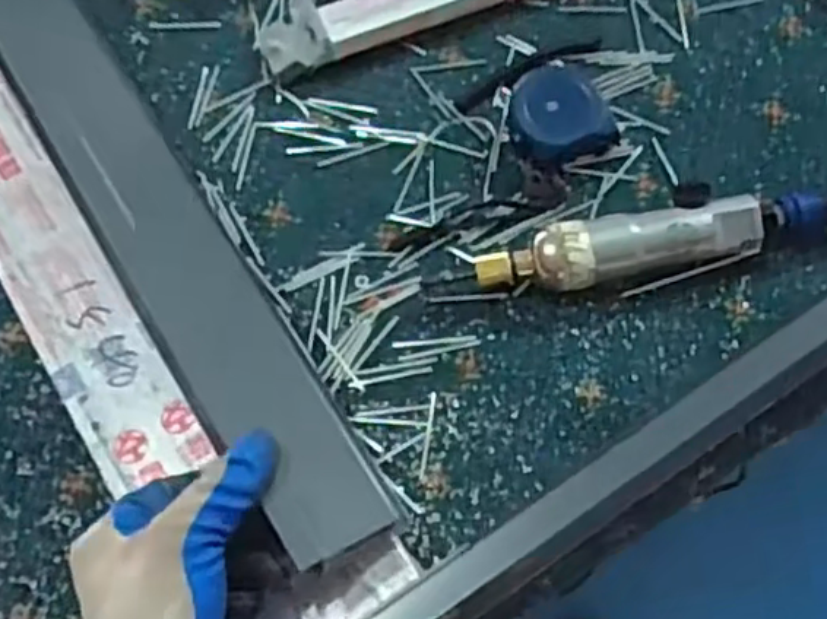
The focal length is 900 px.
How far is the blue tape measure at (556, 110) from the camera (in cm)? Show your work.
Endpoints: (506, 121), (616, 120)
True size ≈ 7.4 cm
Apparent size = √((616 − 506)² + (121 − 120)²) = 110 px
Distance from the camera = focal length × true size ÷ apparent size = 900 × 7.4 ÷ 110 = 60.5 cm
